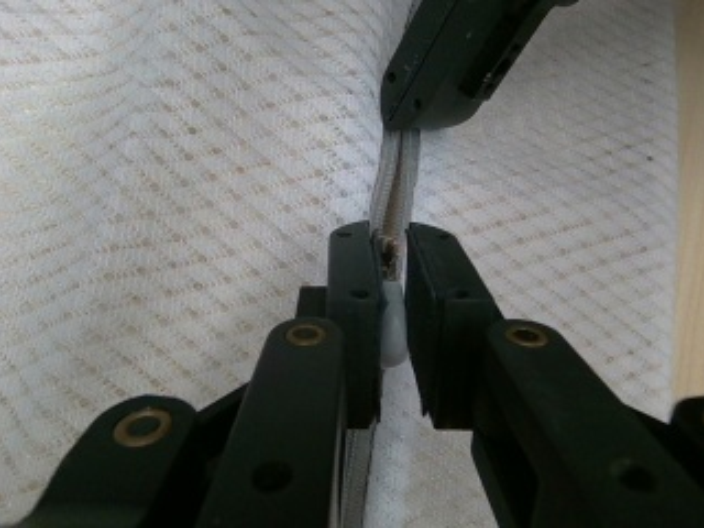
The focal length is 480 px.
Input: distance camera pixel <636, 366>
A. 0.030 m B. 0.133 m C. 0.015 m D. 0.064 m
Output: B
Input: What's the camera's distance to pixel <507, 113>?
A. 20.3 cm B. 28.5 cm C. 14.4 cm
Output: C
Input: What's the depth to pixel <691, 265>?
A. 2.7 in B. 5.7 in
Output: B
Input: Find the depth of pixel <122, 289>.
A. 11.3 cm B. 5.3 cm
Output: A
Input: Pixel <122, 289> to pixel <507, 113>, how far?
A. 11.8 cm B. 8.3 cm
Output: A
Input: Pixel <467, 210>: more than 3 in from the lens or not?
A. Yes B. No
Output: A
